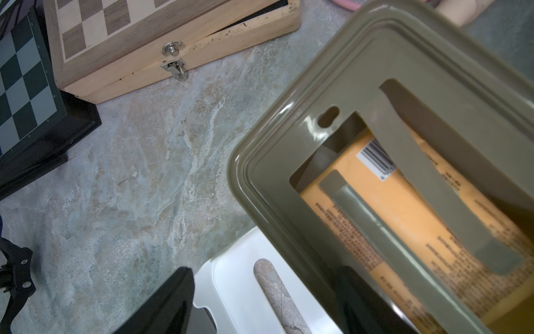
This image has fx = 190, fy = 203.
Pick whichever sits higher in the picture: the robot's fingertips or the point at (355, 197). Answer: the point at (355, 197)
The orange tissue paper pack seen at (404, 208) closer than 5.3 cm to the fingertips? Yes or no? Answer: no
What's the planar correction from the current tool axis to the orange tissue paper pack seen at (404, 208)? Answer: 6.5 cm to the right and 3.4 cm up
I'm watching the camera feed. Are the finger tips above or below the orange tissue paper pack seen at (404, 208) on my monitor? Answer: below
